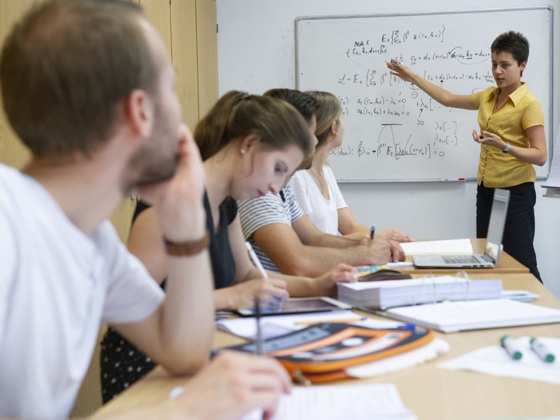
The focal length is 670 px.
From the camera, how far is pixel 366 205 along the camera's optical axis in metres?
4.44

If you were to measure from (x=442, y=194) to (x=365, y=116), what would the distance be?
0.71m

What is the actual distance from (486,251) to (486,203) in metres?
1.57

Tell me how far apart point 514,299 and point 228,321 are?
723mm

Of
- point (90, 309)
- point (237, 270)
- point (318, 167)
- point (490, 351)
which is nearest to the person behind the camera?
point (90, 309)

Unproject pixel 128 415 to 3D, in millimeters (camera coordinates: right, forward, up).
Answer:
(-162, 717, -218)

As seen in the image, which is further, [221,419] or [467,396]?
[467,396]

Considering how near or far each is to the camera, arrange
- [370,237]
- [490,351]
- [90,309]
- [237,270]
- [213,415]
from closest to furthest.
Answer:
[213,415], [90,309], [490,351], [237,270], [370,237]

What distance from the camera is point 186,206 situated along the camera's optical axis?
3.38 ft

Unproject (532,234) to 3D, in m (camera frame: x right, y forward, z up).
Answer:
(1.46, 3.89, -0.14)

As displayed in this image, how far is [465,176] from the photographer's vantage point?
4307 mm

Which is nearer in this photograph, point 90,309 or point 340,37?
point 90,309

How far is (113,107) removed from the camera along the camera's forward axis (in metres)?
0.80

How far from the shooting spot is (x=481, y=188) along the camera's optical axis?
4.01m

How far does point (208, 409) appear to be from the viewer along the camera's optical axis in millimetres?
734

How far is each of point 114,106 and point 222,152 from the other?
952 mm

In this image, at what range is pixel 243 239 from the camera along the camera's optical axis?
1.91 meters

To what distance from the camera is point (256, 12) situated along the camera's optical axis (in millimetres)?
4457

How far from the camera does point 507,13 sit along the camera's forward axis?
421 cm

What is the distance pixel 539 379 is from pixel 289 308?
1.92 ft

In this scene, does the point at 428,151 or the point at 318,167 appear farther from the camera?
the point at 428,151

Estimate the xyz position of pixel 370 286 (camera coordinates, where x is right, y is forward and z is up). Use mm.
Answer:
(210, 1552, -177)

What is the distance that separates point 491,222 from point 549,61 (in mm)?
2101
